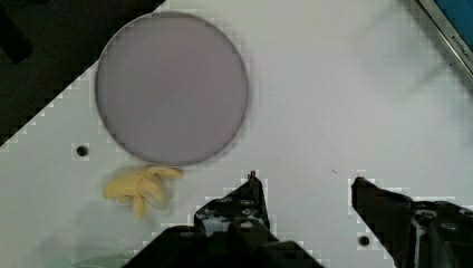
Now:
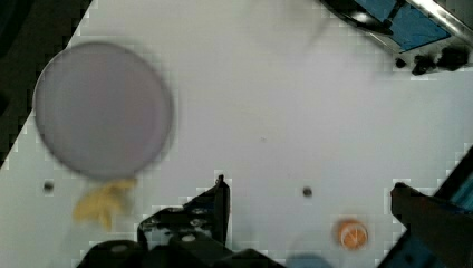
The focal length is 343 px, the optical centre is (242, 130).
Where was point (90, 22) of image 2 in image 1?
out of view
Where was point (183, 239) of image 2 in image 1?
on the gripper
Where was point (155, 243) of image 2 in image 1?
on the gripper
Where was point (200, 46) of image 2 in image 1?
out of view
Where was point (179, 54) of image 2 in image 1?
out of view
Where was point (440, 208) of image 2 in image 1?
on the gripper
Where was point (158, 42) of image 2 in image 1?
out of view
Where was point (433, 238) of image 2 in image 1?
on the gripper
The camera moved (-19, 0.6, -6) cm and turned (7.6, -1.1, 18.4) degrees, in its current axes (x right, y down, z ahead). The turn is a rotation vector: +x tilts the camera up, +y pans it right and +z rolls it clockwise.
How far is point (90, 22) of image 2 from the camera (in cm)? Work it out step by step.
In image 1: out of view, so can't triangulate
Depth ≈ 53.6 cm
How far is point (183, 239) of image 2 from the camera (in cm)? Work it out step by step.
In image 1: it moves with the camera, so can't triangulate
Depth ≈ 10.1 cm
